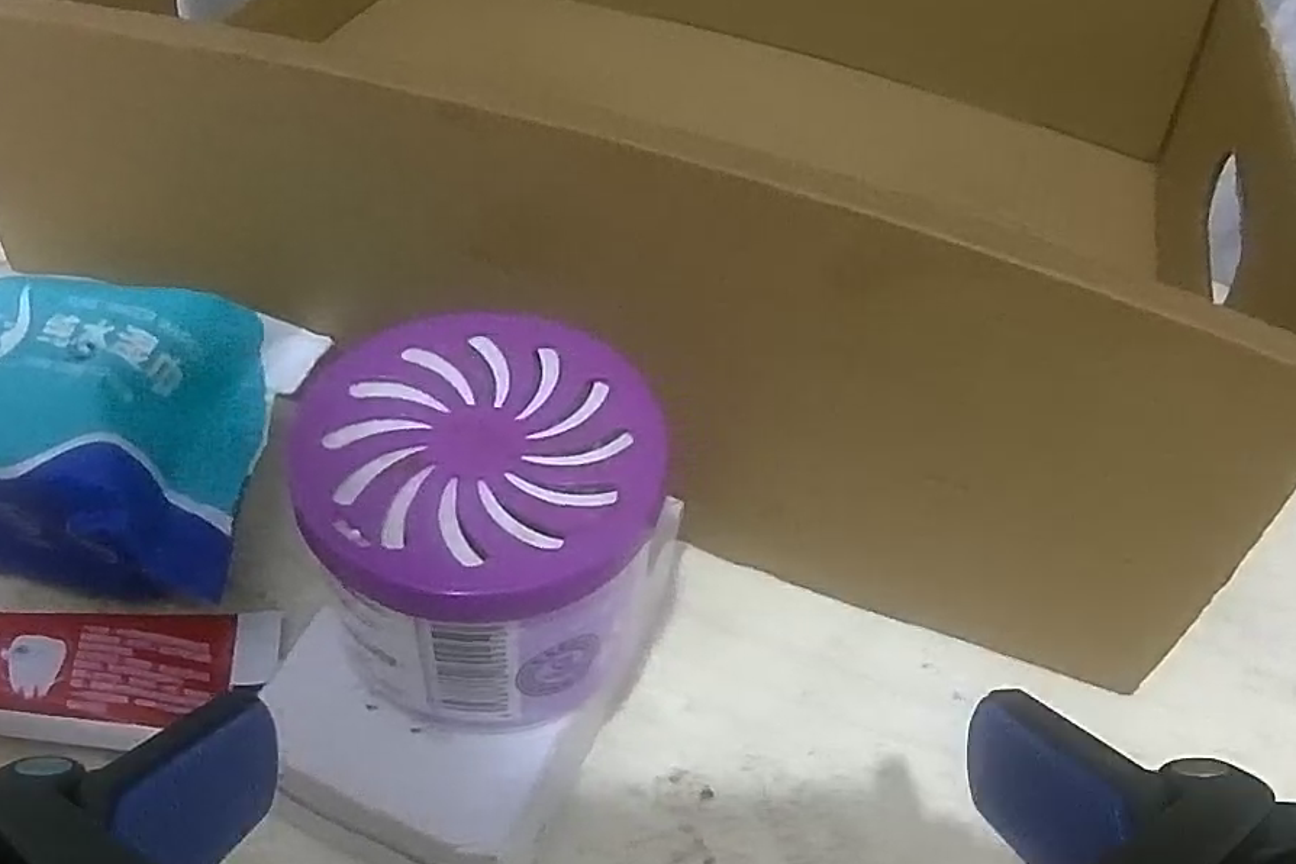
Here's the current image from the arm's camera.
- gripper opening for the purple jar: 6.7 cm.
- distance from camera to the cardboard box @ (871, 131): 42.3 cm.
